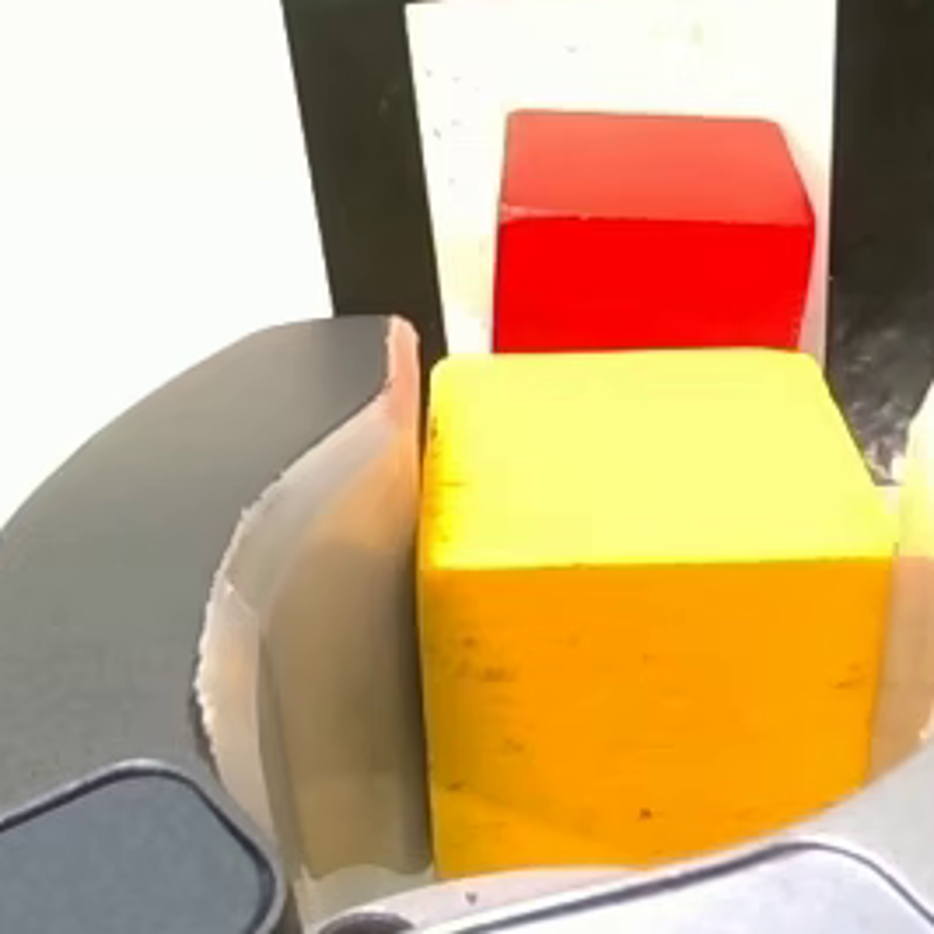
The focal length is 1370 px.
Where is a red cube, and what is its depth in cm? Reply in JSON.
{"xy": [652, 229], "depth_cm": 17.1}
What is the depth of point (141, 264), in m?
0.224
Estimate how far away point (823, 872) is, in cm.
6.1
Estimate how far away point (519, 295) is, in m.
0.178
